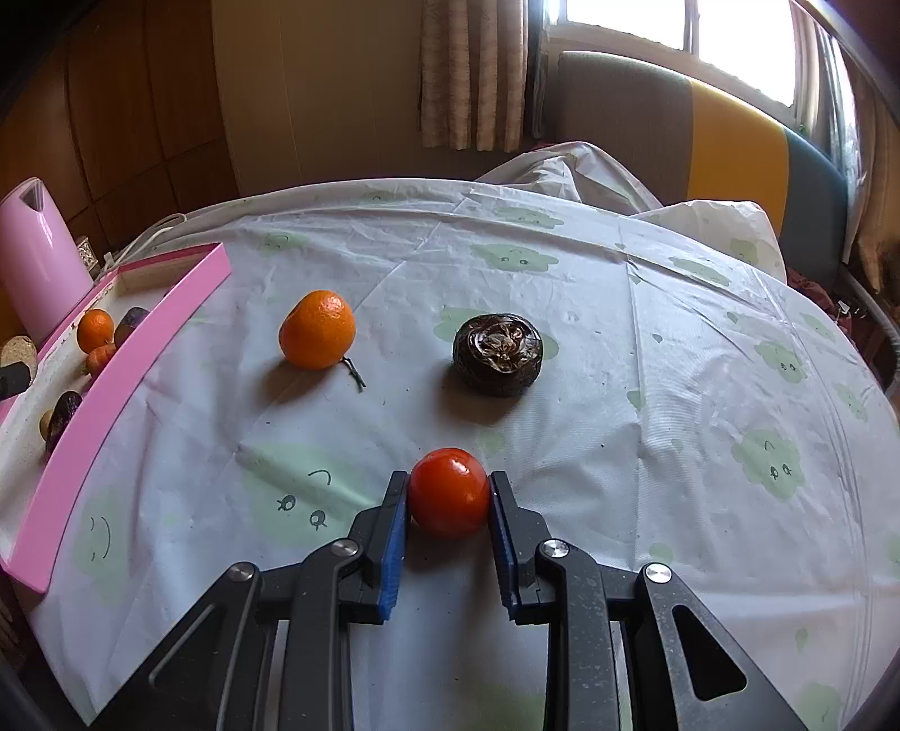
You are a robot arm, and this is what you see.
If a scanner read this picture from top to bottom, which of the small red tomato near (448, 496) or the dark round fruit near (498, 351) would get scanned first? The dark round fruit
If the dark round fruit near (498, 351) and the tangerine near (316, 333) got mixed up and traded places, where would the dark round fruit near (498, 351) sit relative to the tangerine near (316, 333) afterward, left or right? Left
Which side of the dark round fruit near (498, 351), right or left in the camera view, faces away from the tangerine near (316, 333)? Right
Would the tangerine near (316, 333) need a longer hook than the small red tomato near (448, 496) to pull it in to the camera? Yes
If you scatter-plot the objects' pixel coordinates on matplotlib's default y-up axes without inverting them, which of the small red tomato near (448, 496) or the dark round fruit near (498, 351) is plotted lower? The dark round fruit
